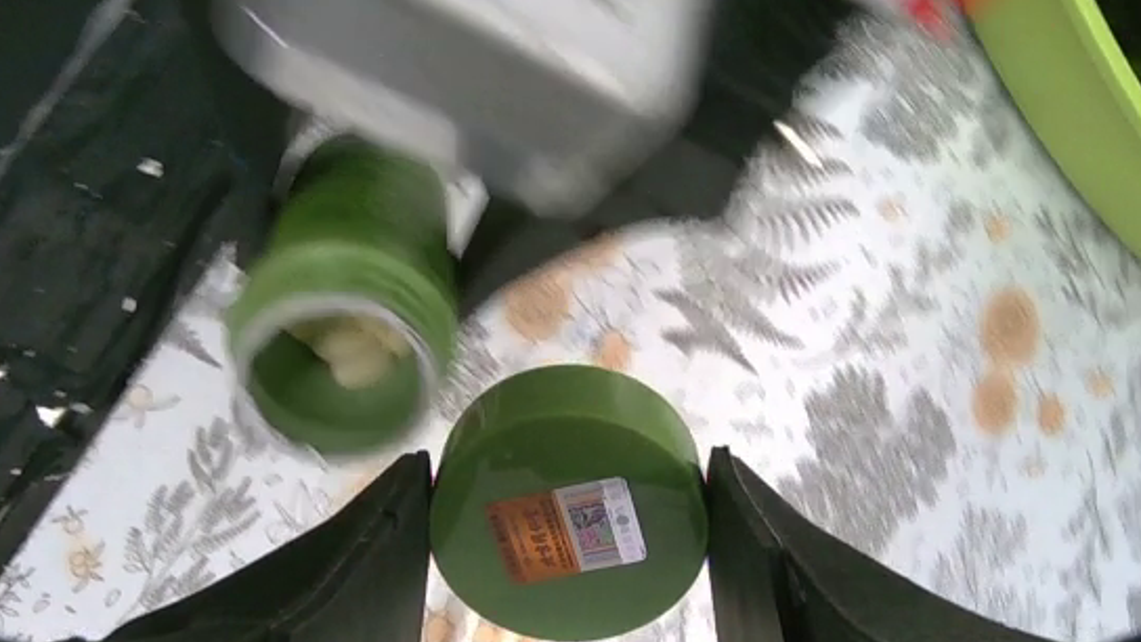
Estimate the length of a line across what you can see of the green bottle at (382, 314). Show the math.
Real size: about 4.2 cm
Edges: (265, 256), (451, 349)
Size in the image = sqrt((451 - 265)^2 + (349 - 256)^2) = 208 px
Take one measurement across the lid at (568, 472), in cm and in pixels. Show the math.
Real size: about 5.1 cm
Edges: (568, 366), (568, 640)
Size in the image = 640 - 366 = 274 px
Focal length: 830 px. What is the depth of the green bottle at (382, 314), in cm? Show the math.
Distance from the camera = focal length * real size / size in the image = 830 * 4.2 / 208 = 16.8 cm
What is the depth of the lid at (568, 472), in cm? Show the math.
Distance from the camera = focal length * real size / size in the image = 830 * 5.1 / 274 = 15.4 cm
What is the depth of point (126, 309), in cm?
30.8
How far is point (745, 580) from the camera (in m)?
0.118
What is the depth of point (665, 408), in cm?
14.9
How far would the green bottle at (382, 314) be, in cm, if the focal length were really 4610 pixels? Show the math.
Distance from the camera = focal length * real size / size in the image = 4610 * 4.2 / 208 = 93.1 cm
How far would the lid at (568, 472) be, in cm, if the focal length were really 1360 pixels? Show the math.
Distance from the camera = focal length * real size / size in the image = 1360 * 5.1 / 274 = 25.3 cm
